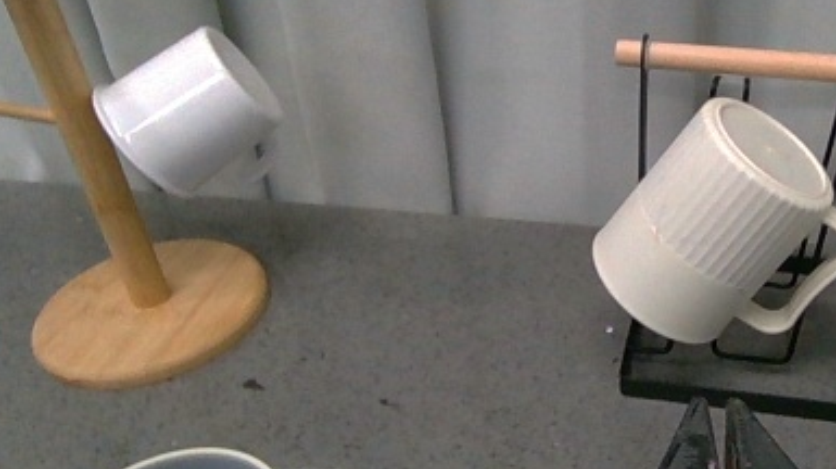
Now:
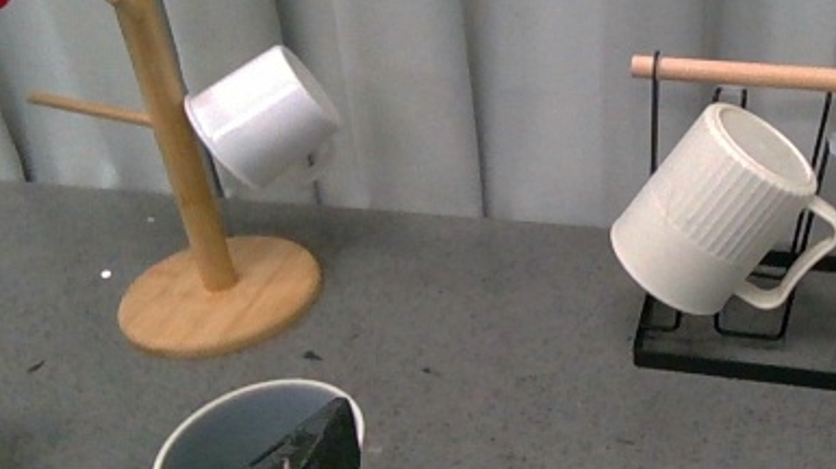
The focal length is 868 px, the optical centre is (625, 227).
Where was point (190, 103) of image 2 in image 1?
[98, 97]
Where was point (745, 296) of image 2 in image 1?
[749, 319]
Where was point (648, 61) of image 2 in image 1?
[635, 47]
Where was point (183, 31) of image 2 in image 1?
[102, 8]
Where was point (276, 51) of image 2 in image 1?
[201, 34]
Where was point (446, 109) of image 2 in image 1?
[407, 95]
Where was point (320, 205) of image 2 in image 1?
[270, 200]
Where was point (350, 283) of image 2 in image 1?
[301, 294]
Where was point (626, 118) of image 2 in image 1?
[611, 106]
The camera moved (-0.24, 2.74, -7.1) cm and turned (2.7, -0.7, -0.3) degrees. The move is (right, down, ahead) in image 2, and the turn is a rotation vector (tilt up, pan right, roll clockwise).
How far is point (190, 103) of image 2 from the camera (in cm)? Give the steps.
Same point in image 1: (98, 97)
Lens distortion: small
Without the rotation = (98, 97) rotated by (-2.7, 0.7, 0.3) degrees = (116, 137)
Shift in x = 116 - 190 = -74 px
Pixels from centre = 116 - 625 = -509 px
Depth = (focal length * move right - pixels from centre * move ahead) / shift = (868 * (-0.24) - (-509) * (-7.1)) / (-74) = (-208.32 - 3613.9) / (-74) = -3822.22 / (-74) = 51.7 cm
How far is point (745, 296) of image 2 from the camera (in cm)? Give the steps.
Same point in image 1: (749, 319)
Lens distortion: small
Without the rotation = (749, 319) rotated by (-2.7, 0.7, 0.3) degrees = (760, 361)
Shift in y = 361 - 296 = 65 px
Pixels from centre = 361 - 227 = 134 px
Depth = (focal length * move down - pixels from centre * move ahead) / shift = (868 * 2.74 - 134 * (-7.1)) / 65 = (2378.32 - (-951.4)) / 65 = 3329.72 / 65 = 51.2 cm
